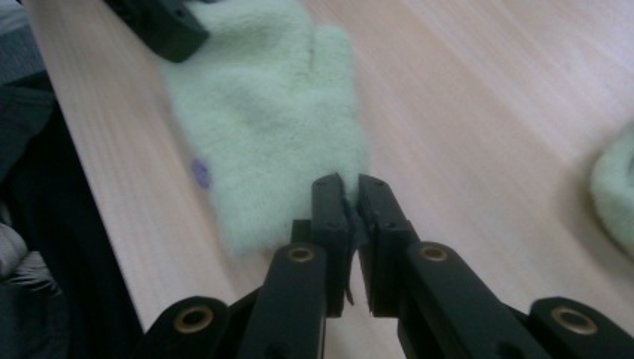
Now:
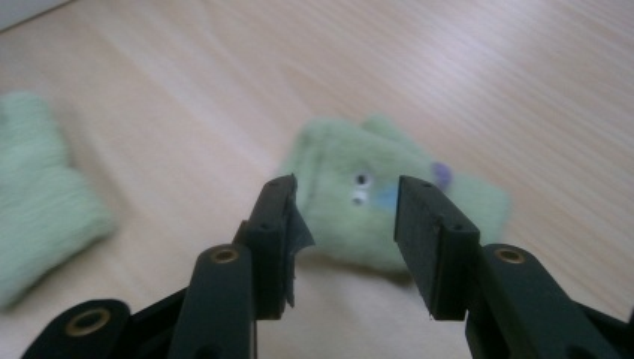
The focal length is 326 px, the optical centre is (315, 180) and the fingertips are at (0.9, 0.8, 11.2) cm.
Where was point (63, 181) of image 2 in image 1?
[350, 135]
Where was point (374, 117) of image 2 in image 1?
out of view
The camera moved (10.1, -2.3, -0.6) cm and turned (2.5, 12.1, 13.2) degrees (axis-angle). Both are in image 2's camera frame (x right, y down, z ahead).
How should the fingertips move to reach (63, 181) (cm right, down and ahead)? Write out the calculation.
Match in image 1: (350, 135)
Lens distortion: small
Without the rotation = (350, 135) rotated by (-2.5, -12.1, -13.2) degrees = (272, 150)
Disparity in x = 272 - 63 = 209 px
Pixels from centre = 272 - 315 = -43 px
Depth = (focal length * move right - pixels from centre * move ahead) / disparity = (326 * 10.1 - (-43) * (-0.6)) / 209 = (3292.6 - 25.8) / 209 = 3266.8 / 209 = 15.6 cm
Right of the camera: about -12.2 cm
Down from the camera: about 0.1 cm
From the fingertips = (right, down, depth) - fingertips = (-12.2, 0.1, 15.6) - (0.9, 0.8, 11.2) = (-13.1, -0.7, 4.4) cm
Is that point where the fingertips would close? no
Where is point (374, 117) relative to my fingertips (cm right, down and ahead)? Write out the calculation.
Match in image 1: out of view, so can't triangulate
Estimated depth: about 19.2 cm
Right of the camera = (x - centre x) * depth / focal length = (374 - 315) * 19.2 / 326 = 3.5 cm
Down from the camera = (y - centre y) * depth / focal length = (117 - 180) * 19.2 / 326 = -3.7 cm
From the fingertips = (right, down, depth) - fingertips = (3.5, -3.7, 19.2) - (0.9, 0.8, 11.2) = (2.6, -4.5, 8.0) cm
Is that point where the fingertips would close? no
